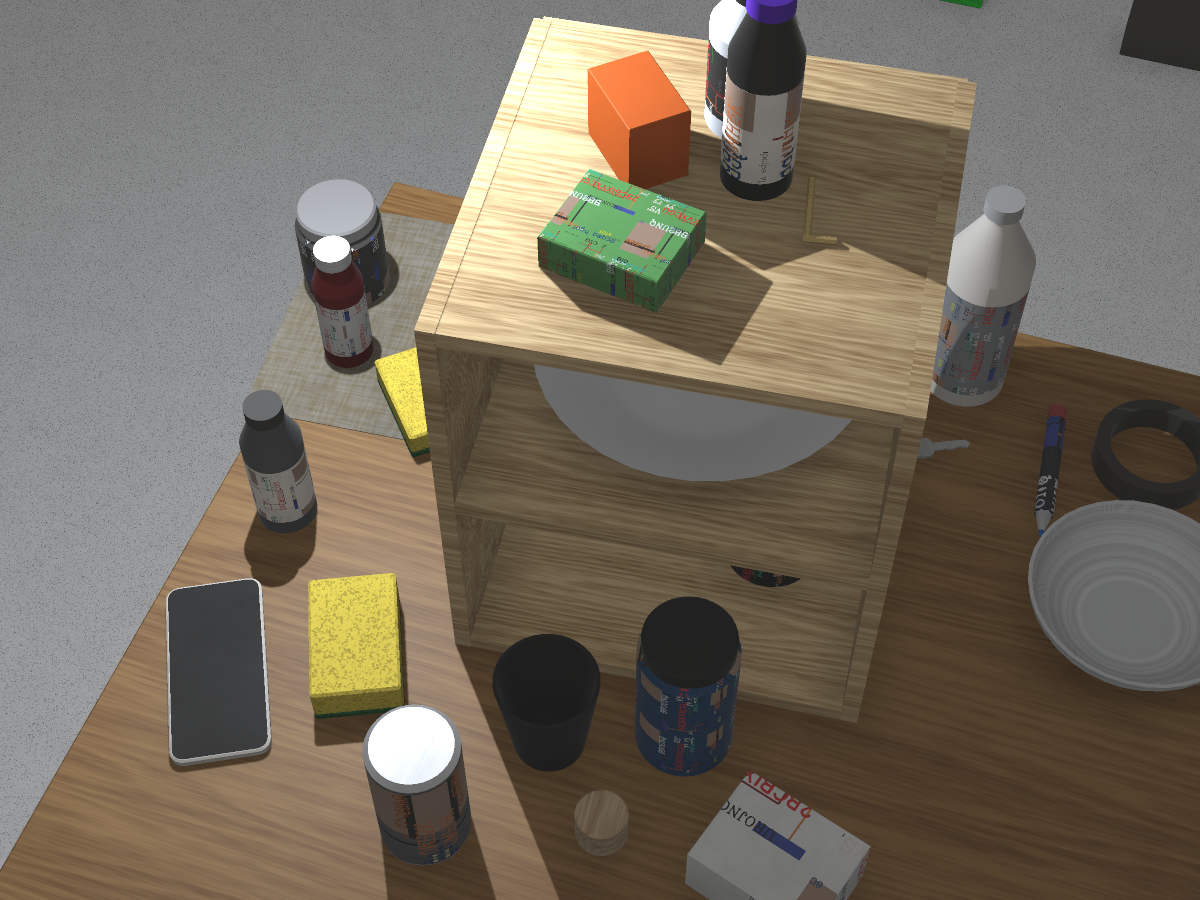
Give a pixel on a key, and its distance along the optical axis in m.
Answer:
[939,446], 1.500 m

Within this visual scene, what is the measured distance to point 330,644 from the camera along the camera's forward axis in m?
1.349

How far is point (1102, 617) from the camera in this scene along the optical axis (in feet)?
4.584

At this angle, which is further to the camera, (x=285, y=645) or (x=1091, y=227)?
(x=1091, y=227)

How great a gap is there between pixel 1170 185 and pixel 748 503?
1599mm

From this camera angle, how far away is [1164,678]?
1354mm

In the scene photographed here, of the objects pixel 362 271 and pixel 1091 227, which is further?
pixel 1091 227

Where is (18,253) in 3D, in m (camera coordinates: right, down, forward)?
(-0.817, -0.276, 2.525)

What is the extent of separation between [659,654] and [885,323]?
0.923ft

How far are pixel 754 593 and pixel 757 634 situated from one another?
37mm

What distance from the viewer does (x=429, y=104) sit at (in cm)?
270.7

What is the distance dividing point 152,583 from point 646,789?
3.460 feet

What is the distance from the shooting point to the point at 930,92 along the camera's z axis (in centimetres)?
122.2

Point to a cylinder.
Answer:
[601, 822]

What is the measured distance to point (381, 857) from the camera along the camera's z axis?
1.283 m

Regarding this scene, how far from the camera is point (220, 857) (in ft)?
4.212

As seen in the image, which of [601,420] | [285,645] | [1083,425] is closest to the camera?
[601,420]

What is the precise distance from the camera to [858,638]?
1.254 metres

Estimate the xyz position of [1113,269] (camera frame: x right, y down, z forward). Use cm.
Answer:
(71.4, -25.1, 249.9)
